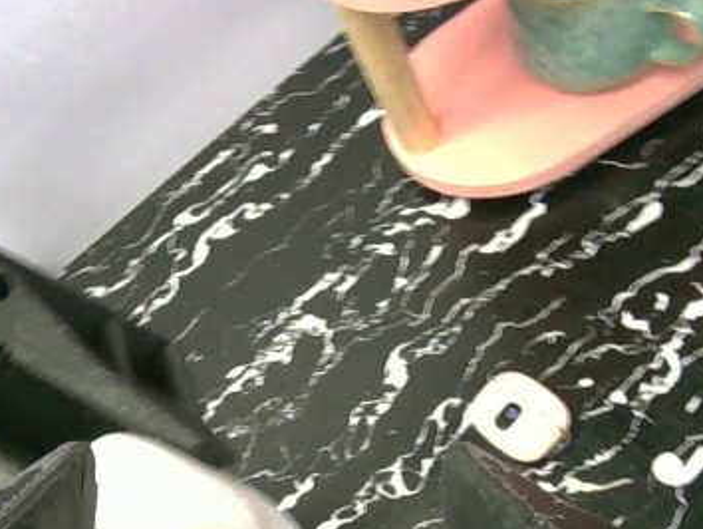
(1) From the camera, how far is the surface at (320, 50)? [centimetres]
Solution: 74
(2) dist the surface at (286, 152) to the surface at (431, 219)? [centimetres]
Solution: 16
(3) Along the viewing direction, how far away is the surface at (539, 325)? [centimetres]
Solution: 51
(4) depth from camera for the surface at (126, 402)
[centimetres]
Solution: 19
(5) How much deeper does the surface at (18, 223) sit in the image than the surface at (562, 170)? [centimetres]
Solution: 18
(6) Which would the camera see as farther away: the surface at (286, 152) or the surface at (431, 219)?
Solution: surface at (286, 152)
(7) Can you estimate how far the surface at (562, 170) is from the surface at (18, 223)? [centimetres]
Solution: 49
